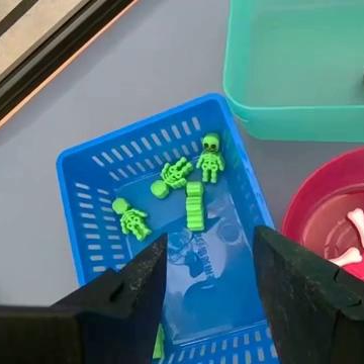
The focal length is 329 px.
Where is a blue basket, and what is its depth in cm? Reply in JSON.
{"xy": [110, 192], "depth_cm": 24.8}
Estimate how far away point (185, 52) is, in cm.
26.9
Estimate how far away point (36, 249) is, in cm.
26.1
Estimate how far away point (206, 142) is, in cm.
21.7
